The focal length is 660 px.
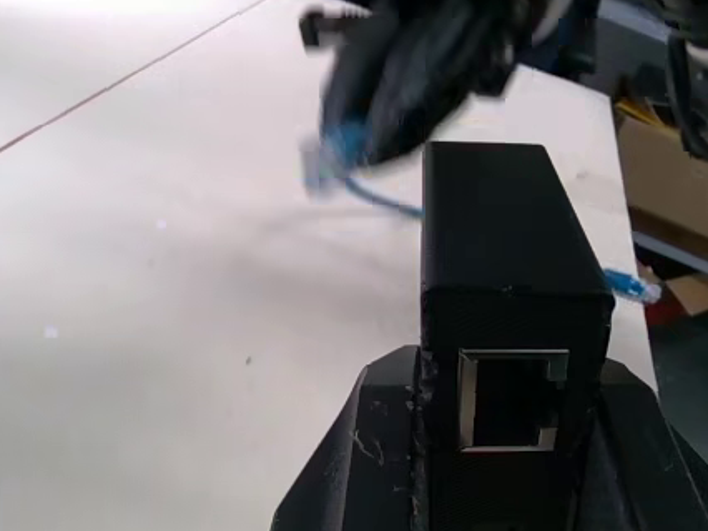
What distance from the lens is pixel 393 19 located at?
0.228 meters

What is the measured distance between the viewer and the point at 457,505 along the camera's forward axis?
0.254ft

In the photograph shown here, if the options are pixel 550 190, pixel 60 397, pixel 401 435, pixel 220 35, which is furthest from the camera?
pixel 220 35

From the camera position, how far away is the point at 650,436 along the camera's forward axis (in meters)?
0.069

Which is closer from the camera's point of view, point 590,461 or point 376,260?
point 590,461

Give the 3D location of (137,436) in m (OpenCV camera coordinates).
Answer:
(-0.078, 0.063, 0.240)

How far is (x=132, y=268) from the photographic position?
0.310 meters

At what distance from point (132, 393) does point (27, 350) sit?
0.145 ft

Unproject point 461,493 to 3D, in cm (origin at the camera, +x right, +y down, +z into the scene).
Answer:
(1.3, 2.8, 7.7)

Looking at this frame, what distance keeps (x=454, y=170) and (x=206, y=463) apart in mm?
174

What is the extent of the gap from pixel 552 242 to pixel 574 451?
0.085 feet

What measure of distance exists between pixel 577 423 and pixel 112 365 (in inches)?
8.92

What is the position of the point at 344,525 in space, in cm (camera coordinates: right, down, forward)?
(-0.1, 2.5, 6.0)

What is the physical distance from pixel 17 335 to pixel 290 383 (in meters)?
0.107

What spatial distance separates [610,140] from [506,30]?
436mm

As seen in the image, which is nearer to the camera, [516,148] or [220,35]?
[516,148]

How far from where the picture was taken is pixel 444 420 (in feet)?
0.242

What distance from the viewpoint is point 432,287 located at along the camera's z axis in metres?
0.071

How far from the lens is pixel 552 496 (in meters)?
0.076

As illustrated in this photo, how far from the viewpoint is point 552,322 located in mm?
69

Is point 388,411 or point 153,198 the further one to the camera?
point 153,198

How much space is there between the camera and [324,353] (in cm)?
29.3

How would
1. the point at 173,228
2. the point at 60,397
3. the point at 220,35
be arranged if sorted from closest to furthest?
1. the point at 60,397
2. the point at 173,228
3. the point at 220,35
